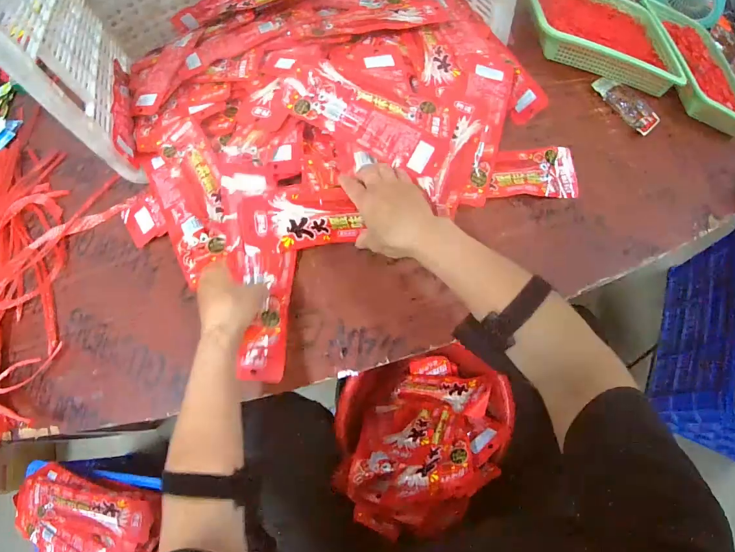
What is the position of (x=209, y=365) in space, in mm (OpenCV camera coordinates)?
(-136, 80, 323)

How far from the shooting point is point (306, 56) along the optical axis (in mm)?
505

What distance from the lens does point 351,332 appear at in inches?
17.87

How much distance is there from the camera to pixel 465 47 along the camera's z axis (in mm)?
517

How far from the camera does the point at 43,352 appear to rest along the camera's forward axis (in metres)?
0.442

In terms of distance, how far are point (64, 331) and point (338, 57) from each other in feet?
1.878

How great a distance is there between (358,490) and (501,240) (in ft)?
1.128

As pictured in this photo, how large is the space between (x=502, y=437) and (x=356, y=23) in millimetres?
602

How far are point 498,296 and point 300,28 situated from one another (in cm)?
45.4

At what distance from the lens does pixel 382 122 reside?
0.489 metres

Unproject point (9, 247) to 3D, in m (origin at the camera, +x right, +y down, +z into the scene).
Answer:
(-0.628, -0.058, 0.498)

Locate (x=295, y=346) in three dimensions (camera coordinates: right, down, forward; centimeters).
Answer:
(-8.3, 8.2, 45.2)

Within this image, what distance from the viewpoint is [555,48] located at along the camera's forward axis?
1.769ft

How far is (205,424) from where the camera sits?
0.299 m

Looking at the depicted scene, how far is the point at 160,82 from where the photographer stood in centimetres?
50.1

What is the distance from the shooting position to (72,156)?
56.3 centimetres

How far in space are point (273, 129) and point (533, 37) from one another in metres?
0.524
